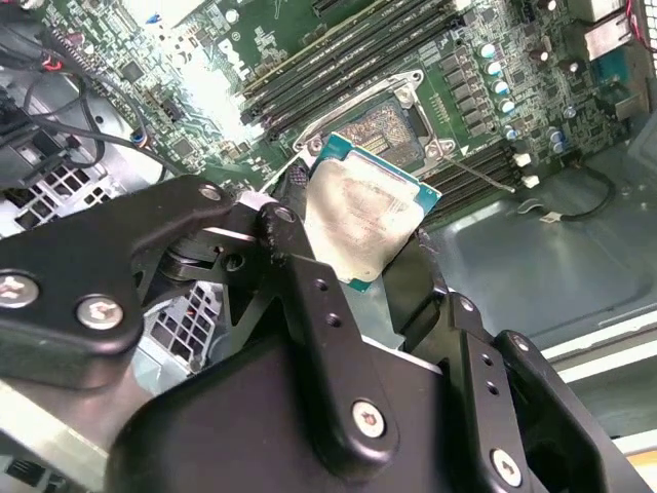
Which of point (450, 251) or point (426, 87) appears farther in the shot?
point (450, 251)

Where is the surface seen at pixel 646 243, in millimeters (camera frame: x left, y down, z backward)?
(-180, 0, -227)

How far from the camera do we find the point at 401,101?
0.907 ft

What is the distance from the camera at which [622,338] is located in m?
0.197

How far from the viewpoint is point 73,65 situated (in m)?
0.263

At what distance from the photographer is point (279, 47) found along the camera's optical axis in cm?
26.3

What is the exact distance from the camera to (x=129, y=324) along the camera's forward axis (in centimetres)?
6.1

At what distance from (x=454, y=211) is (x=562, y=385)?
0.779 ft

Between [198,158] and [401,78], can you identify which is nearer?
[401,78]

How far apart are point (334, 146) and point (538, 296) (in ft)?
0.575

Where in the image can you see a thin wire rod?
(495, 183)

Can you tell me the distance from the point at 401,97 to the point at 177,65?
152 millimetres

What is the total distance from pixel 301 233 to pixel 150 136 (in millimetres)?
237

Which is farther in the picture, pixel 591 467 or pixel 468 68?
pixel 468 68

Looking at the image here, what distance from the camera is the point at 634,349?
0.181 m

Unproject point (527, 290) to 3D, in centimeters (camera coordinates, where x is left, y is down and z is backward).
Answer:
(-12.3, 2.8, -24.9)

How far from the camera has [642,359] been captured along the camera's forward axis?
0.178 meters

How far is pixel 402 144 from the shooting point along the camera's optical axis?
0.961ft
